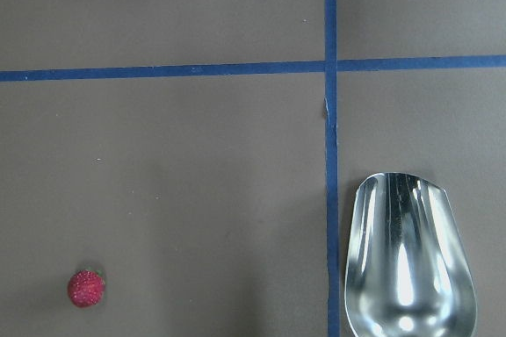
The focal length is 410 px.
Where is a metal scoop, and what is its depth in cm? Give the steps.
Location: (408, 264)
Edges: (347, 260), (466, 260)
Size in pixels = 466 - 347 = 119 px
Physical size: about 9.3 cm
Depth = focal length * physical size / size in pixels = 410 * 9.3 / 119 = 32.0 cm
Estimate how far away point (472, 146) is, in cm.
34.2
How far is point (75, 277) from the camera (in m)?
0.363
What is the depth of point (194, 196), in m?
0.371
